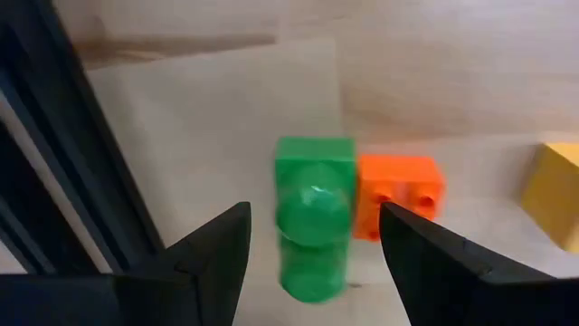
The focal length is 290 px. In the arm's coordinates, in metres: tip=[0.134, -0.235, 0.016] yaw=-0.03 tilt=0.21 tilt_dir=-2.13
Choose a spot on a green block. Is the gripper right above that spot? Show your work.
Green block: pixel (313, 217)
Going straight down, the gripper lands at: (318, 216)
Error right in the image ≈ -0.002 m
Error up in the image ≈ 0.006 m
Image right, in the arm's axes = (cos(yaw), sin(yaw)) = (cos(-0.03), sin(-0.03)) = (1.000, -0.030)
Image up, in the arm's axes = (-sin(yaw), cos(yaw)) = (0.030, 1.000)
Move = error right * image right + error up * image up = -0.002 * (1.000, -0.030) + 0.006 * (0.030, 1.000) = (-0.002, 0.006) m
Goal = tip + move = (0.134, -0.235) + (-0.002, 0.006) = (0.132, -0.229) m
Distance to move = sqrt((-0.002)^2 + 0.006^2) = 0.006 m
Lined up (within 0.02 m)? 0.006 < 0.02, so yes
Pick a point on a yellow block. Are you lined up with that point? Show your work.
Yellow block: pixel (554, 192)
Going straight down, the gripper lands at: (318, 216)
Error right in the image ≈ 0.090 m
Error up in the image ≈ 0.006 m
Image right, in the arm's axes = (cos(yaw), sin(yaw)) = (cos(-0.03), sin(-0.03)) = (1.000, -0.030)
Image up, in the arm's axes = (-sin(yaw), cos(yaw)) = (0.030, 1.000)
Move = error right * image right + error up * image up = 0.090 * (1.000, -0.030) + 0.006 * (0.030, 1.000) = (0.090, 0.003) m
Goal = tip + move = (0.134, -0.235) + (0.090, 0.003) = (0.224, -0.232) m
Distance to move = sqrt(0.090^2 + 0.003^2) = 0.090 m
Lined up (within 0.02 m)? 0.090 >= 0.02, so no
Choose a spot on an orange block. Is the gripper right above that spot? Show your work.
Orange block: pixel (398, 195)
Going straight down, the gripper lands at: (318, 216)
Error right in the image ≈ 0.029 m
Error up in the image ≈ 0.007 m
Image right, in the arm's axes = (cos(yaw), sin(yaw)) = (cos(-0.03), sin(-0.03)) = (1.000, -0.030)
Image up, in the arm's axes = (-sin(yaw), cos(yaw)) = (0.030, 1.000)
Move = error right * image right + error up * image up = 0.029 * (1.000, -0.030) + 0.007 * (0.030, 1.000) = (0.029, 0.006) m
Goal = tip + move = (0.134, -0.235) + (0.029, 0.006) = (0.163, -0.229) m
Distance to move = sqrt(0.029^2 + 0.006^2) = 0.030 m
Lined up (within 0.02 m)? 0.030 >= 0.02, so no
